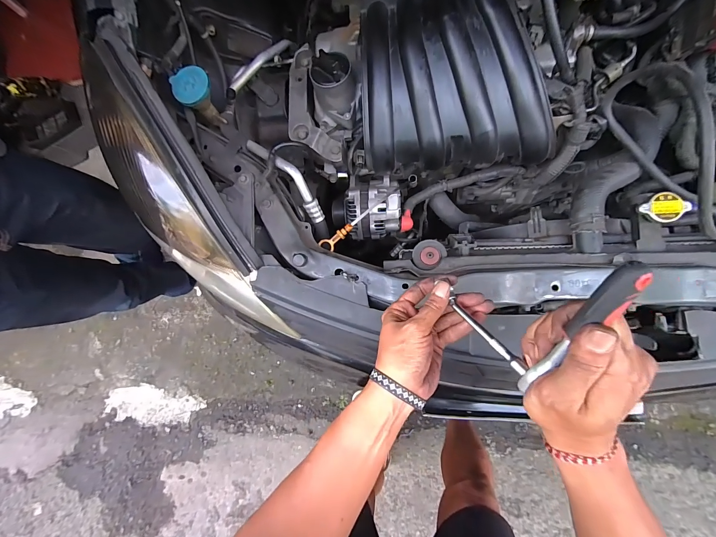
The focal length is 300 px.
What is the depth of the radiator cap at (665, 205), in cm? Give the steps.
Endpoints: (638, 207), (692, 207)
Actual size ≈ 7.8 cm
Apparent size = 692 - 638 = 54 px
Distance from the camera = focal length × actual size / apparent size = 300 × 7.8 / 54 = 43.3 cm
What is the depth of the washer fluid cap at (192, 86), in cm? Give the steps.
Endpoints: (191, 65), (191, 107)
Actual size ≈ 6.6 cm
Apparent size = 107 - 65 = 42 px
Distance from the camera = focal length × actual size / apparent size = 300 × 6.6 / 42 = 47.1 cm
